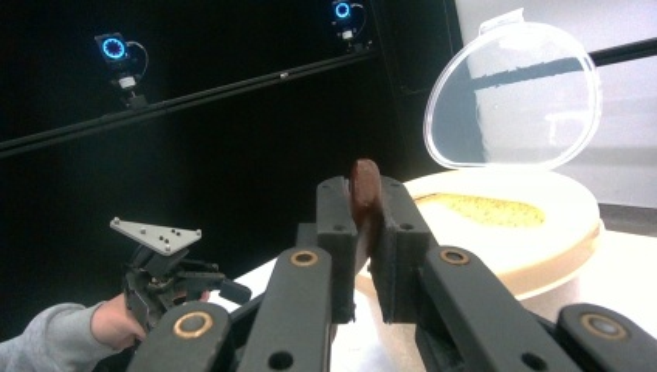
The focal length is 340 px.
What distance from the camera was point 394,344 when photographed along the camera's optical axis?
263 mm

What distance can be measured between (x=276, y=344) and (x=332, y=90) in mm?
1408

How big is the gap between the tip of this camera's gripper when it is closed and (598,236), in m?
0.195

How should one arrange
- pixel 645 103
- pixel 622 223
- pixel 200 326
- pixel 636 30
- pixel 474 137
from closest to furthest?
pixel 200 326
pixel 474 137
pixel 636 30
pixel 645 103
pixel 622 223

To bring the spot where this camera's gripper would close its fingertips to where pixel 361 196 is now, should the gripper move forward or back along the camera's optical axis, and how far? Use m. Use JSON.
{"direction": "back", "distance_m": 0.021}

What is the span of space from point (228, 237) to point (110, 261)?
37.0 centimetres

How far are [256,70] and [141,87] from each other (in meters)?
0.383

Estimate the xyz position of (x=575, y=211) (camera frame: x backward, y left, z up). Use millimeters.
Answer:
(-223, -166, -17)

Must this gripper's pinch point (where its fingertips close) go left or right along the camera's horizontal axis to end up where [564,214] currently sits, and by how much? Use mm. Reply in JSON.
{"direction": "right", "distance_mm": 150}

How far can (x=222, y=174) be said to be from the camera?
3.926ft

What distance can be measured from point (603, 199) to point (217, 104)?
1734mm

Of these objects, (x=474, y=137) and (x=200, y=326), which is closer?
(x=200, y=326)

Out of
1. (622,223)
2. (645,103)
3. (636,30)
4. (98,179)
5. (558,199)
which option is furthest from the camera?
(622,223)

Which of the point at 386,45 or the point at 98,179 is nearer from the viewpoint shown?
the point at 98,179

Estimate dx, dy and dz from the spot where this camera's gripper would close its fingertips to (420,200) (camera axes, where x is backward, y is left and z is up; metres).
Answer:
(-0.240, -0.088, -0.009)

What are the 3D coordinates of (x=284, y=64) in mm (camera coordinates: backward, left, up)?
(-1274, 165, 459)

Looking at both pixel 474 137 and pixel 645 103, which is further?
pixel 645 103

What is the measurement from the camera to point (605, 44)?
4.157 feet

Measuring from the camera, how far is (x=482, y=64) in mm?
320

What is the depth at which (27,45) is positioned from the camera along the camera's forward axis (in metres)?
0.887

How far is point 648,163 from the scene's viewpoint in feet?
4.536

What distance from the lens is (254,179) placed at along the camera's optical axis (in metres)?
1.266

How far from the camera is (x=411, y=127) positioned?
1.604 m

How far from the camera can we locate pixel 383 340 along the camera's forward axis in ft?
0.926

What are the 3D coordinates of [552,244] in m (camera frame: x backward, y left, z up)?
(-0.198, -0.133, -0.035)

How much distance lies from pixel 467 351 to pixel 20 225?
1220 millimetres

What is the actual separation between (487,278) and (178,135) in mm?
1176
